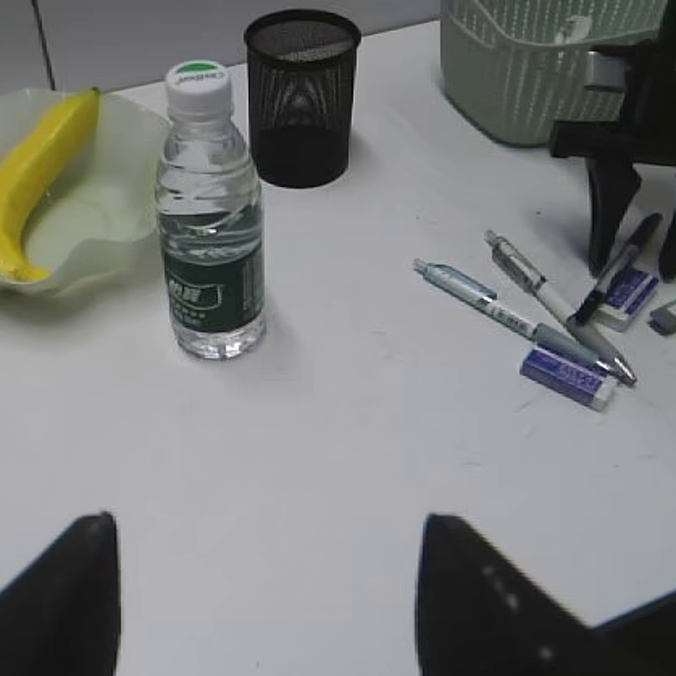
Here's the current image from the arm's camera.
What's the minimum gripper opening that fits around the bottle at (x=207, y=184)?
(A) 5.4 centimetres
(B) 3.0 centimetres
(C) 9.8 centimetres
A

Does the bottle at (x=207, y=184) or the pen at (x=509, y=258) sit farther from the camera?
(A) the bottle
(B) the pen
B

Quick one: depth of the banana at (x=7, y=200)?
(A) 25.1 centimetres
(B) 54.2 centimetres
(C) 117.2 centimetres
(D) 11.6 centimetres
B

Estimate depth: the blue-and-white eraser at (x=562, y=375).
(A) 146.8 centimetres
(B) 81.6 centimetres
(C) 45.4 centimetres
C

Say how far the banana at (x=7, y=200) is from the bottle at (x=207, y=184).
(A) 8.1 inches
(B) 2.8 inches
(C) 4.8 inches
A

